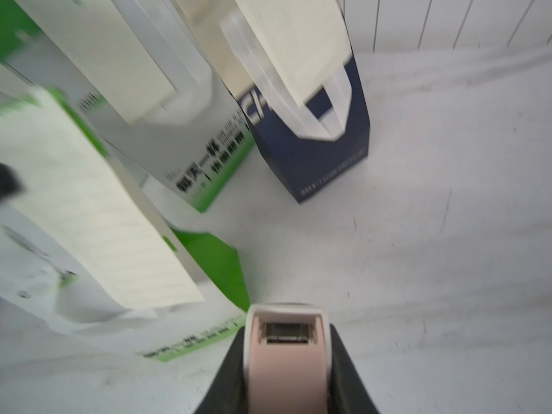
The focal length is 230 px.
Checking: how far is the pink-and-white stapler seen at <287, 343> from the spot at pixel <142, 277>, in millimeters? 126 millimeters
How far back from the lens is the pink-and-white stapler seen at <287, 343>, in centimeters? 7.7 centimeters
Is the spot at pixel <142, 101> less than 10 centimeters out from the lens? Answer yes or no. no
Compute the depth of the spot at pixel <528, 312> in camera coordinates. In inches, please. 8.7 inches
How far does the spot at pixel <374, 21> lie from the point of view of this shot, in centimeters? 40.4 centimeters
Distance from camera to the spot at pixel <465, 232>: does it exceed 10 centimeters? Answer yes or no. yes
